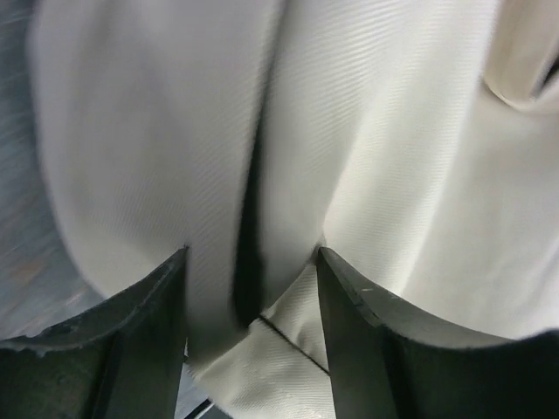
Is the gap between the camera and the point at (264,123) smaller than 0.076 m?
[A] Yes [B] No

B

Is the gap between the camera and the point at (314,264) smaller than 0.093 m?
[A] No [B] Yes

A

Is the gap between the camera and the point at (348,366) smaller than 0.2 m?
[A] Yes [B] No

A

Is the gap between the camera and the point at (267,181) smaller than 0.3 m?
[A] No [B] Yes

B

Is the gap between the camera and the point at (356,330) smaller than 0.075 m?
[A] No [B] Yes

A

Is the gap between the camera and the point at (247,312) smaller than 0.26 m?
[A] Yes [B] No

A

